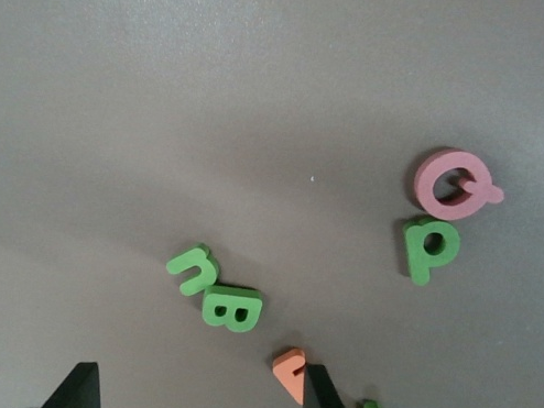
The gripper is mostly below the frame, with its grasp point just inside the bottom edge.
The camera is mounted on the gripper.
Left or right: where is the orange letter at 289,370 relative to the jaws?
right
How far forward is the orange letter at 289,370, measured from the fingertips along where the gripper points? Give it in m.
0.080 meters
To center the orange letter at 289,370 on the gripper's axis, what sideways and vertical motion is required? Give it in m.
right: 0.046 meters and down: 0.024 meters
